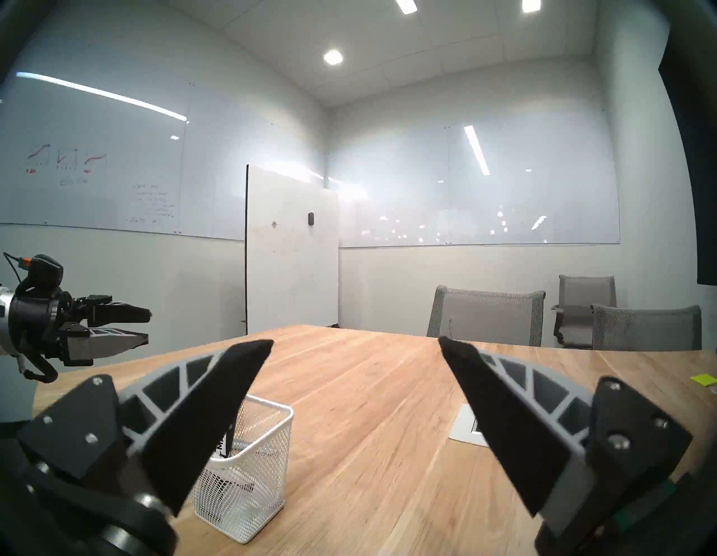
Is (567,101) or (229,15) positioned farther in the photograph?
(567,101)

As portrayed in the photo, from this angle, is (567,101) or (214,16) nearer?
(214,16)

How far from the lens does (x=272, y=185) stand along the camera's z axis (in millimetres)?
2280

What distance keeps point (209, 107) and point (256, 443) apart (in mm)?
2588

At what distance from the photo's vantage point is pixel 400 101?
286.3cm

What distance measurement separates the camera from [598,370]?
0.57 meters

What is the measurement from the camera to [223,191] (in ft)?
7.19

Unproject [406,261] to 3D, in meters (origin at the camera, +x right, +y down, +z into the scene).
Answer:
(0.546, -0.108, 2.844)

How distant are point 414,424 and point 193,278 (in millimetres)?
2070

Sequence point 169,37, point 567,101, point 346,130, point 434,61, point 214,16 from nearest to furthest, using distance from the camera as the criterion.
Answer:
point 169,37 < point 214,16 < point 567,101 < point 434,61 < point 346,130

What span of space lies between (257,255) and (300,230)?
1.841 ft

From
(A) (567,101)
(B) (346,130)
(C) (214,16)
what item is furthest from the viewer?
(B) (346,130)

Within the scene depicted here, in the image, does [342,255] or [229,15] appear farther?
[342,255]

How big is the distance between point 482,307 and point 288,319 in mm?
1825

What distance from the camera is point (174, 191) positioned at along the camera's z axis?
1.85 m

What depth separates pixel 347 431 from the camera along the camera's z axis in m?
0.40

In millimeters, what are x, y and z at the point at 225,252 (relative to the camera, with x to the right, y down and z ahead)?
(-1079, -155, 2221)

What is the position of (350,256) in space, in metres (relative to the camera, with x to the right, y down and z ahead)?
(-0.039, -0.171, 3.199)

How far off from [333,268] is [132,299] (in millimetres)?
1905

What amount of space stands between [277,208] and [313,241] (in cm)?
53.6

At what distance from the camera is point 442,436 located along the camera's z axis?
38.0 centimetres

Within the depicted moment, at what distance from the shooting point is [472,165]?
98.08 inches

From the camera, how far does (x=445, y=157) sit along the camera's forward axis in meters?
2.62
